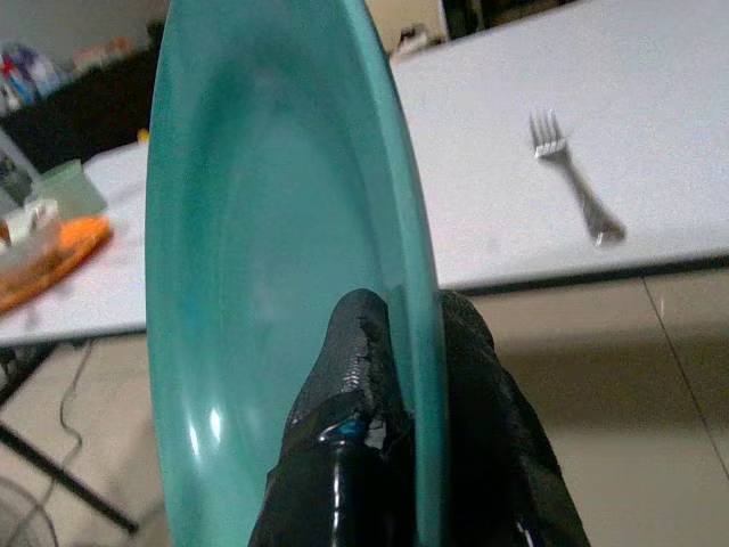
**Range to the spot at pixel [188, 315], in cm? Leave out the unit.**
20.2

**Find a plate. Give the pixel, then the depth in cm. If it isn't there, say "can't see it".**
[275, 262], 15.2 centimeters

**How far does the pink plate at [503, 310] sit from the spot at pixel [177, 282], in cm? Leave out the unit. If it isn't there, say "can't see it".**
can't see it

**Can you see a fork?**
yes

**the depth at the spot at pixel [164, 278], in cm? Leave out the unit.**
20.1

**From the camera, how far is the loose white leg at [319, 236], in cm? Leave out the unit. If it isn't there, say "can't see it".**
can't see it

